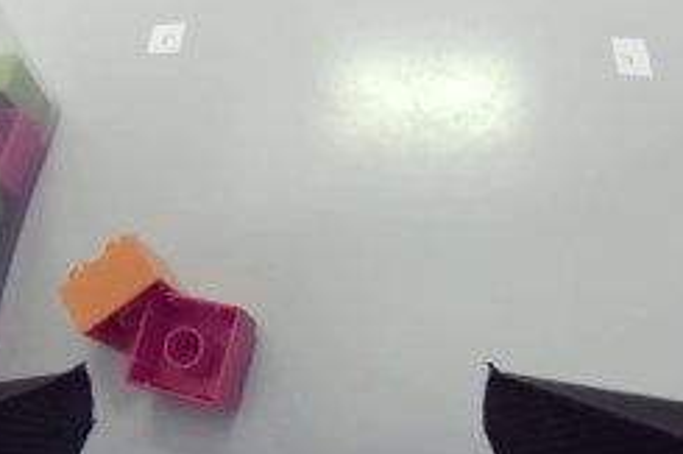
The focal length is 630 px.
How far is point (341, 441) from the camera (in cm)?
19.1
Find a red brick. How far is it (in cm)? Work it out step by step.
Pixel: (188, 349)
Opposite edges: (133, 332), (246, 365)
Size in the image = sqrt((246 - 133)^2 + (365 - 332)^2) = 118 px
Real size ≈ 3.7 cm
Distance = focal length * real size / size in the image = 630 * 3.7 / 118 = 19.8 cm
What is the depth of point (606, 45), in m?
0.222
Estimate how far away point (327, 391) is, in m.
0.197
